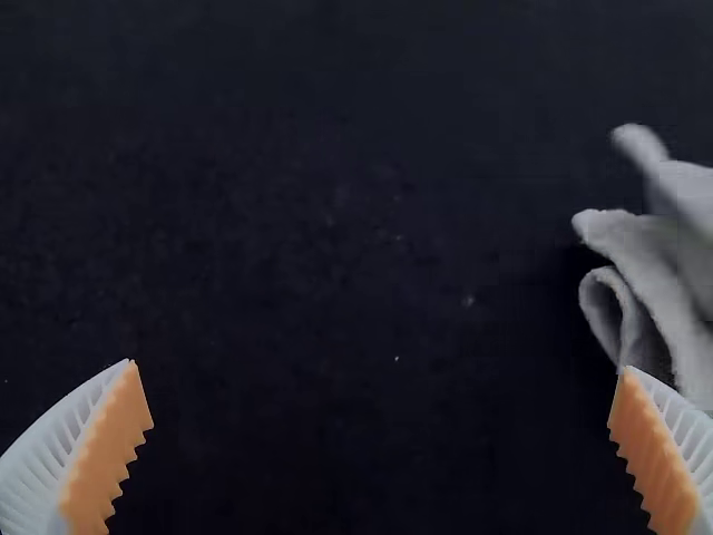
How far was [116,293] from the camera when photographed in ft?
0.603

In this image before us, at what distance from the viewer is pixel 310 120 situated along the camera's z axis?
24.1 centimetres

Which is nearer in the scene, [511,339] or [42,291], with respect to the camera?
[42,291]

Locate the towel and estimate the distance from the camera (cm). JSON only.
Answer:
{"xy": [657, 269], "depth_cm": 19.0}

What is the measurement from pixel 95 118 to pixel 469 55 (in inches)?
7.25

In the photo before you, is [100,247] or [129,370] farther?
[100,247]

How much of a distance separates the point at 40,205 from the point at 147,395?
0.278 ft

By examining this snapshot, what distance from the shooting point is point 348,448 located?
18.0cm

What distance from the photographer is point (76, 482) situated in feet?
0.284

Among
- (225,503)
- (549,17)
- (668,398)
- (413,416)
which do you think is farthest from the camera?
(549,17)

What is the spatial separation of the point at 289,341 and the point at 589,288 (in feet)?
0.368

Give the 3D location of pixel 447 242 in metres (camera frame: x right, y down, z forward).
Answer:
(0.023, -0.013, 0.227)

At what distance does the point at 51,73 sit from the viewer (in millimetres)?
222

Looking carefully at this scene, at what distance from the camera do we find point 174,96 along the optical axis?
0.230 meters

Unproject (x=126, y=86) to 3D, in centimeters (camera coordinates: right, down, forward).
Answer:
(-10.9, -8.1, 22.8)

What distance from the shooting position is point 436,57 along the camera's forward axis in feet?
0.931

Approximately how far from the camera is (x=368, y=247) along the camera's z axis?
21.7cm

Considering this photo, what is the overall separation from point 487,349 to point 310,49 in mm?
157
